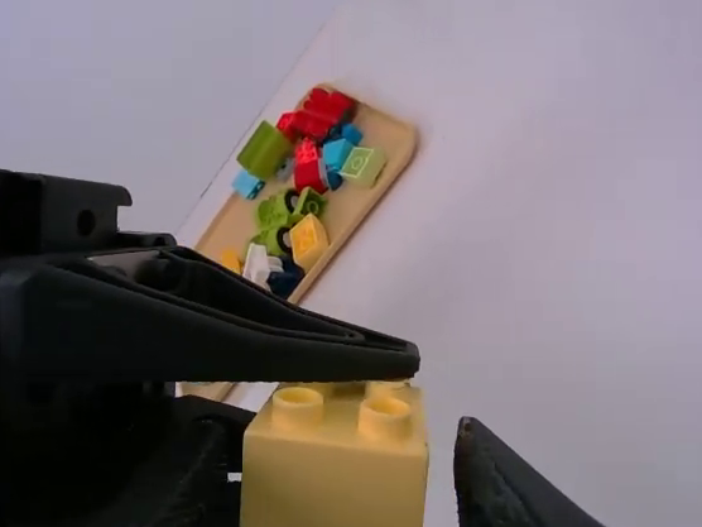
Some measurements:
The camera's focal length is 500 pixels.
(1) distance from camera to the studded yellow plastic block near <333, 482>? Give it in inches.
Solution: ~3.3 inches
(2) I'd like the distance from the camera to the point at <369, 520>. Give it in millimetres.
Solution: ~85 millimetres
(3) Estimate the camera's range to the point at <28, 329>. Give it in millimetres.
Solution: ~85 millimetres
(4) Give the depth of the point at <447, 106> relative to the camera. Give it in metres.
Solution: ~0.466 metres
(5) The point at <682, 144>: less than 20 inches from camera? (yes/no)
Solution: yes
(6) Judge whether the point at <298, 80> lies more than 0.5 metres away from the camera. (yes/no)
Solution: yes
